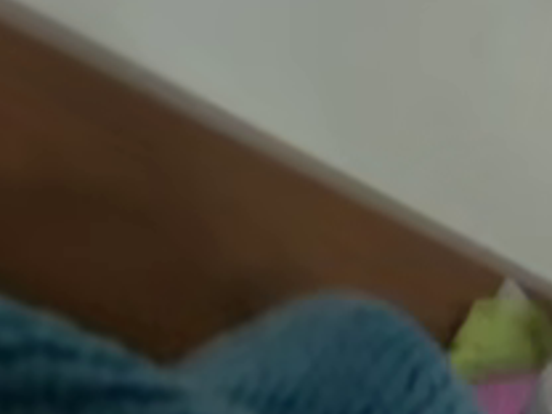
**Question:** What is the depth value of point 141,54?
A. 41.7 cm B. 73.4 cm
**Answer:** A

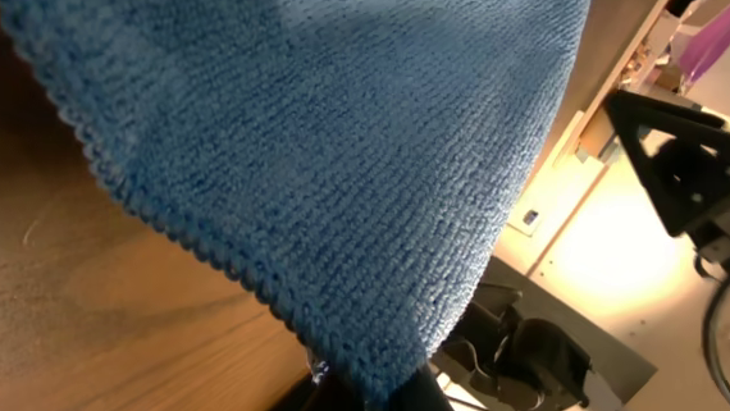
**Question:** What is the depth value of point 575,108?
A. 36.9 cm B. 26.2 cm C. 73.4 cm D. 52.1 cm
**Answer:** C

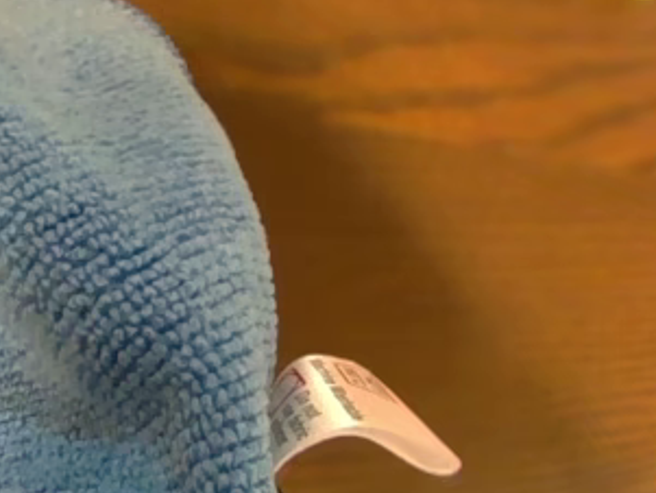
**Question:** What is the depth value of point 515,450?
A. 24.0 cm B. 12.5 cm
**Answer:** A

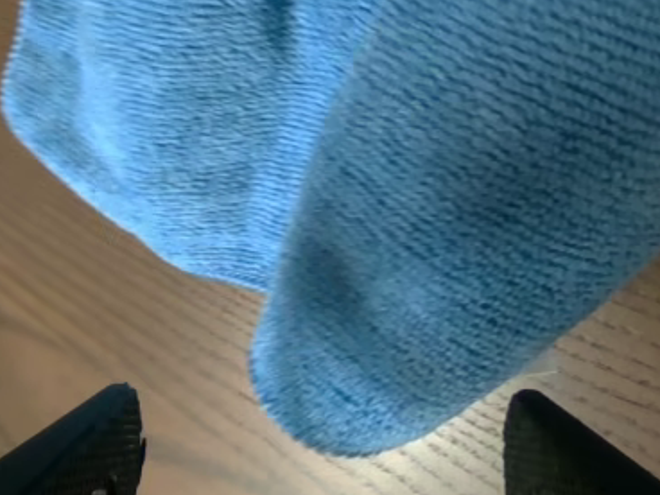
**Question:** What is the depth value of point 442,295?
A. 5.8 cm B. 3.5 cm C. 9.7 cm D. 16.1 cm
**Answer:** C

